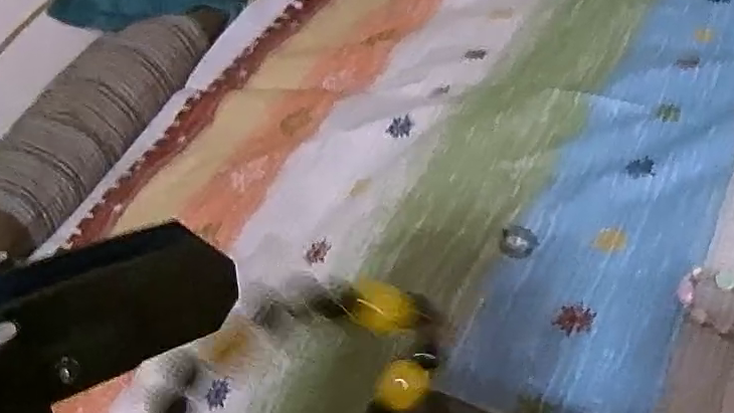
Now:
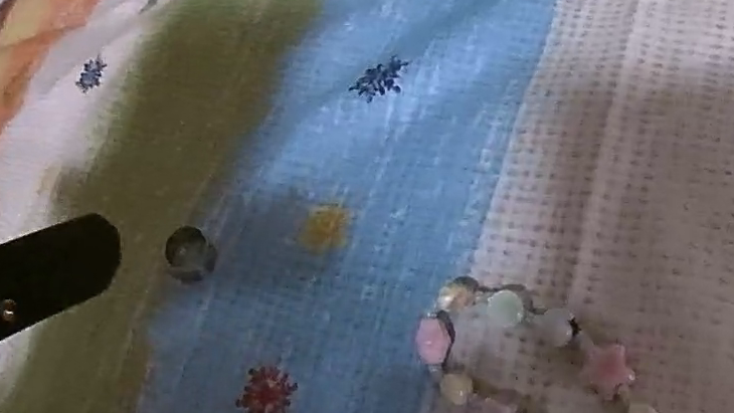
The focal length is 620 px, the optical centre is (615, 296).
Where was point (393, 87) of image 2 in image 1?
[650, 173]
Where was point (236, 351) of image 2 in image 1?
[552, 296]
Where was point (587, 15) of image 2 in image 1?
out of view
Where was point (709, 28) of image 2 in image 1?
out of view
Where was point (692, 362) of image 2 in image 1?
out of view
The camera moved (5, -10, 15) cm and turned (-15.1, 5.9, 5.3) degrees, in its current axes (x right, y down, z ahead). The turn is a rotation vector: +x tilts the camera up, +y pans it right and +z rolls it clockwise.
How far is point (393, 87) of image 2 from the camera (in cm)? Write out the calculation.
In image 1: (650, 173)
Lens distortion: too large to triangulate
Estimated depth ≈ 20.0 cm
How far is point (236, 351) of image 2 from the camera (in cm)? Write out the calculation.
In image 1: (552, 296)
Lens distortion: too large to triangulate
Estimated depth ≈ 17.2 cm
